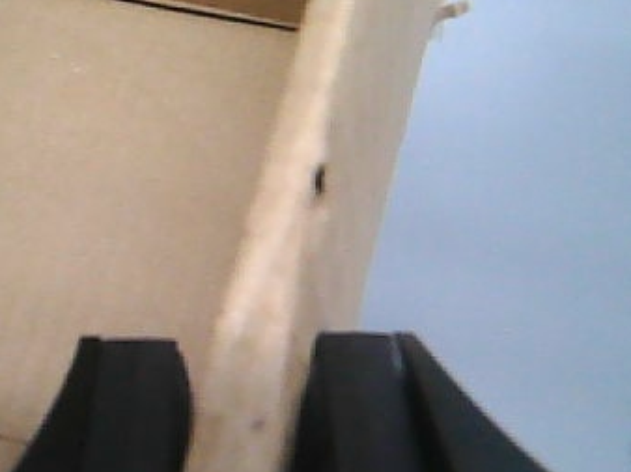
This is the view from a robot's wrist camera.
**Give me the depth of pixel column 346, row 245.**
It's about 14.4 centimeters away.

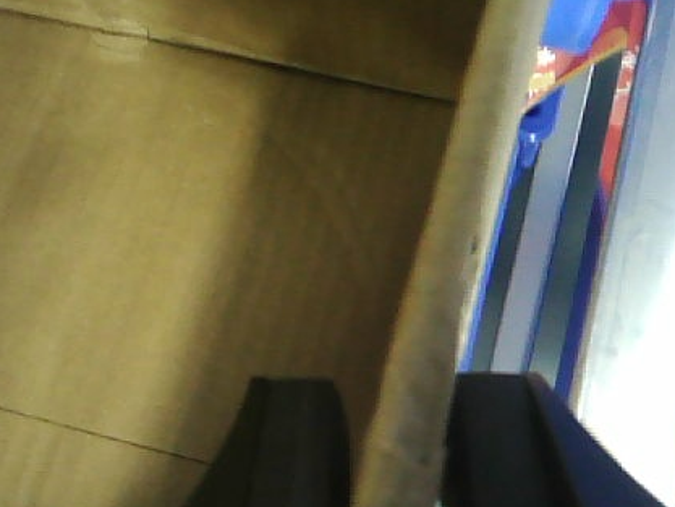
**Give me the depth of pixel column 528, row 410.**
It's about 9.8 centimeters away.

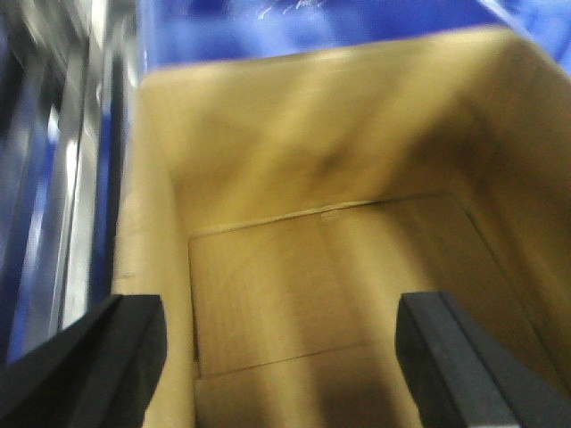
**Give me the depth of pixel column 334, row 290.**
It's about 40.9 centimeters away.

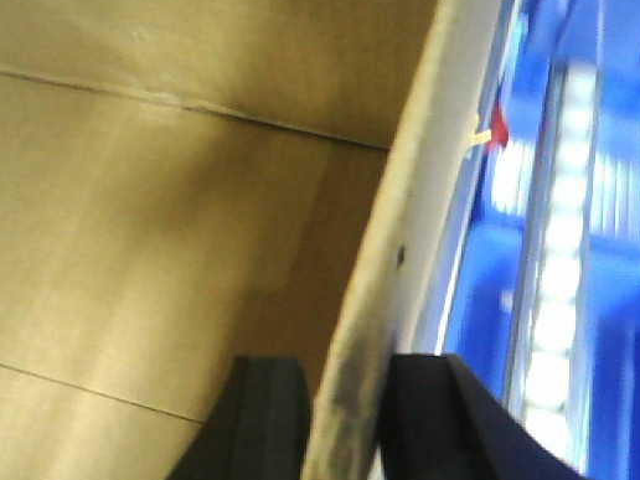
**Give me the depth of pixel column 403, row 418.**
It's about 9.6 centimeters away.

